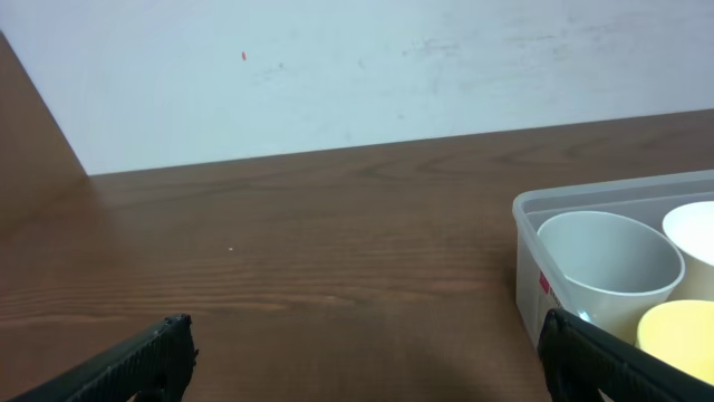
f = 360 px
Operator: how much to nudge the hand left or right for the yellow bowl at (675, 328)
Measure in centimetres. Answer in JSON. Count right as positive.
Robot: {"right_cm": 15.6}
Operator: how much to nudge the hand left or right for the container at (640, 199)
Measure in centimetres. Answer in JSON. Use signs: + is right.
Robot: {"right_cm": 20.5}
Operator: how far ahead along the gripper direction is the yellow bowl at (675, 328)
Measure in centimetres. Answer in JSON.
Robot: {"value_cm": 6.1}
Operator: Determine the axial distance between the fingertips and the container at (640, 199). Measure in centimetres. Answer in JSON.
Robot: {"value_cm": 16.5}
